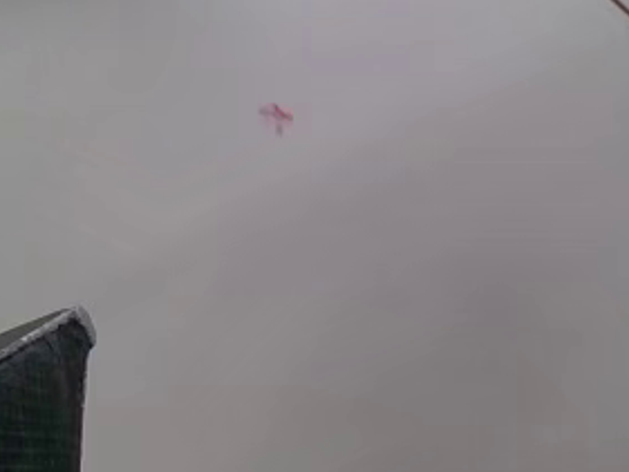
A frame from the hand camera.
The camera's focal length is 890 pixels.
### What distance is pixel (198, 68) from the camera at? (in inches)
11.9 inches

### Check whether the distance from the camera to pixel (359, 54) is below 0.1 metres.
no

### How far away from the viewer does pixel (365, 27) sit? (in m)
0.312 metres

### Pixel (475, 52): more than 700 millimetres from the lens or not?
no

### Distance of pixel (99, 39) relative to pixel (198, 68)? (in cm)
3.8 centimetres

